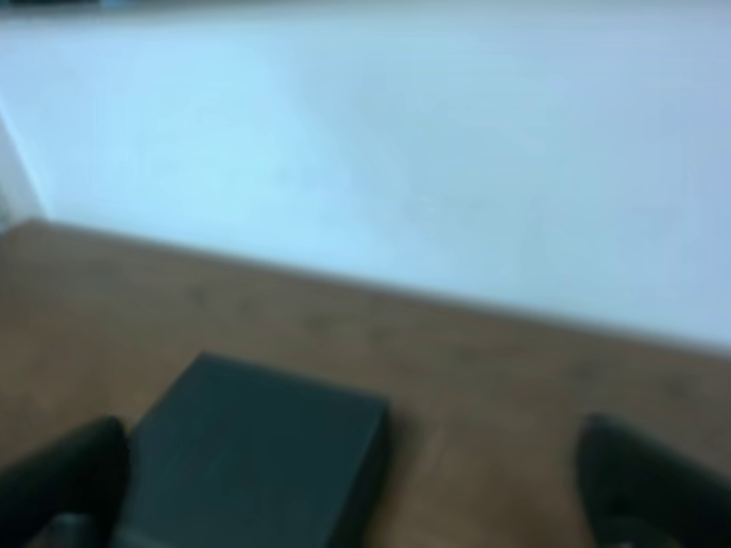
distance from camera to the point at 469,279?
I'd estimate 66 centimeters.
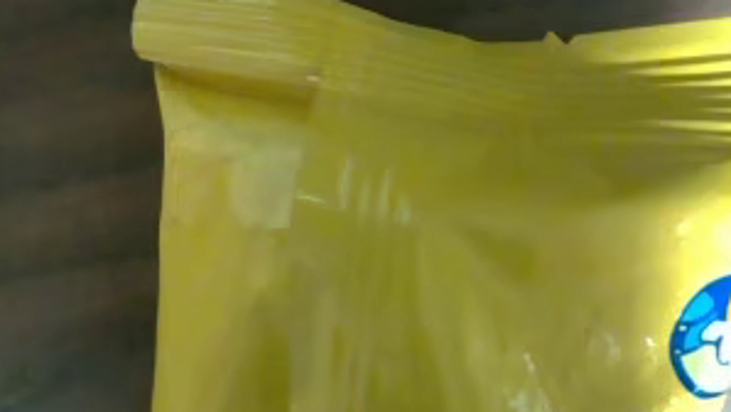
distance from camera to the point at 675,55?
I'd estimate 8 centimeters.
